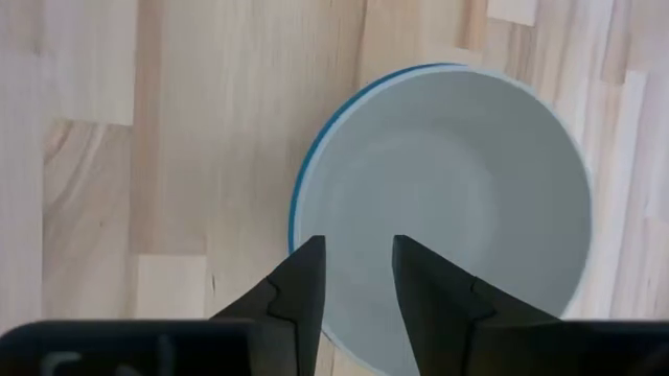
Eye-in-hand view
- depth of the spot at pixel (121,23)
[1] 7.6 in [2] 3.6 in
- [1] 7.6 in
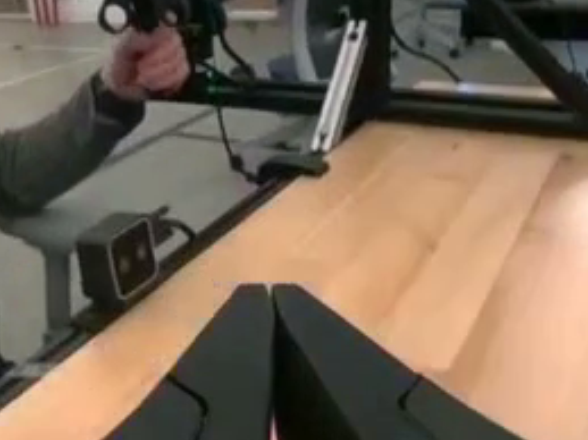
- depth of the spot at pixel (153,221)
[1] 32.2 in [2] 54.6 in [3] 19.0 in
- [3] 19.0 in
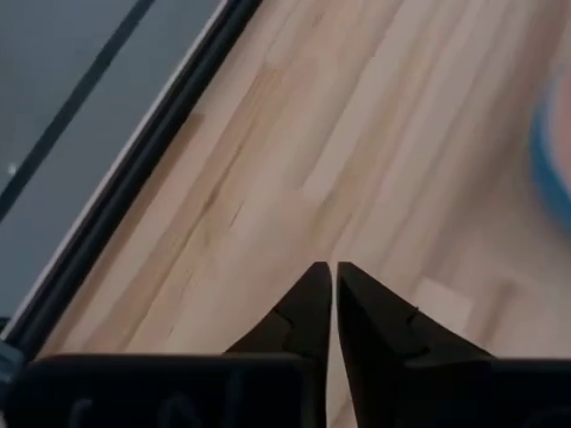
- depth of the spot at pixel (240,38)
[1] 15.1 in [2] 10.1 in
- [1] 15.1 in
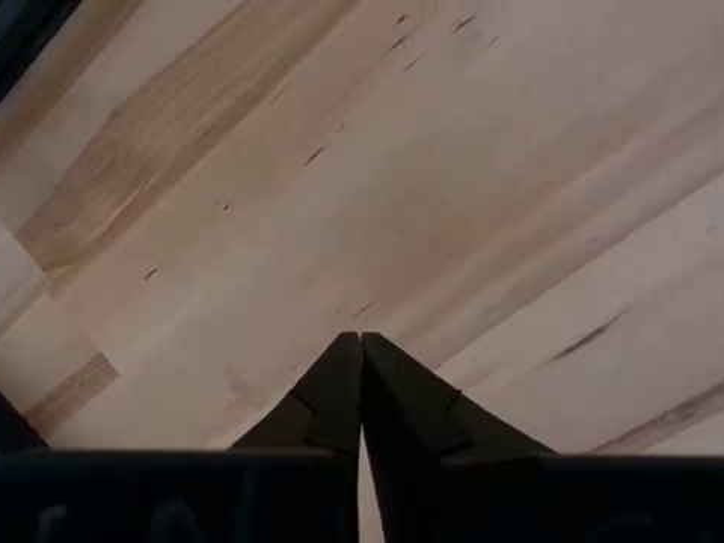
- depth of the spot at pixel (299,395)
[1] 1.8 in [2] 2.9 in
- [2] 2.9 in
